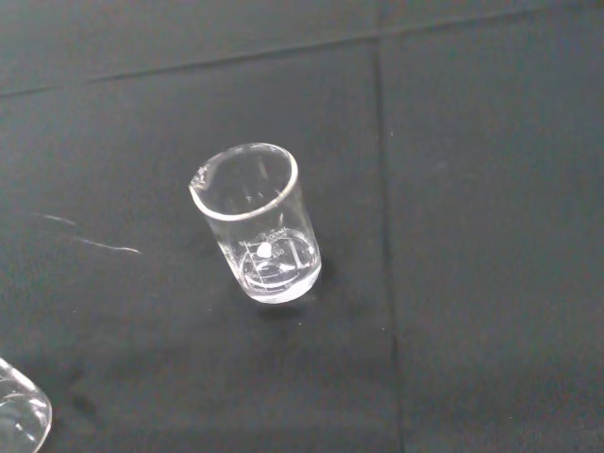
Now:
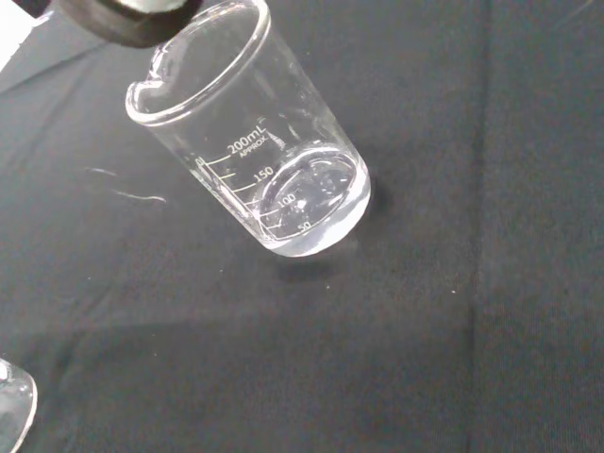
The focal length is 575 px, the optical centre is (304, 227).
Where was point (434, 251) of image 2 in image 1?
[367, 305]
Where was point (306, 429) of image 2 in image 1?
[300, 411]
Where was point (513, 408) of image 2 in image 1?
[421, 391]
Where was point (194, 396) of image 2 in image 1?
[209, 396]
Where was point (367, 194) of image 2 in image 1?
[319, 266]
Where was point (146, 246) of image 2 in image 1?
[131, 288]
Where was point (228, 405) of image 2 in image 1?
[239, 400]
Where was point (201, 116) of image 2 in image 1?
[258, 219]
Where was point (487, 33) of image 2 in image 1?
[383, 168]
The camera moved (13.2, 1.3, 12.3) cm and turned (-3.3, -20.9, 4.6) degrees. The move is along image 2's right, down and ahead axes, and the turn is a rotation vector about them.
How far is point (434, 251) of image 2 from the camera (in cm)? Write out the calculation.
Same point in image 1: (367, 305)
Lens distortion: small
With the camera's turn undone = (367, 305) rotated by (3.3, 20.9, -4.6) degrees = (603, 263)
Parallax in x = 603 - 434 = 169 px
Pixels from centre = 603 - 304 = 299 px
Depth = (focal length × move right - pixels from centre × move ahead) / parallax = (575 × 13.2 - 299 × 12.3) / 169 = (7590 - 3677.7) / 169 = 3912.3 / 169 = 23.1 cm
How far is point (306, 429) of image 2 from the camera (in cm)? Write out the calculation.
Same point in image 1: (300, 411)
Lens distortion: small
With the camera's turn undone = (300, 411) rotated by (3.3, 20.9, -4.6) degrees = (532, 377)
Parallax in x = 532 - 306 = 226 px
Pixels from centre = 532 - 304 = 228 px
Depth = (focal length × move right - pixels from centre × move ahead) / parallax = (575 × 13.2 - 228 × 12.3) / 226 = (7590 - 2804.4) / 226 = 4785.6 / 226 = 21.2 cm
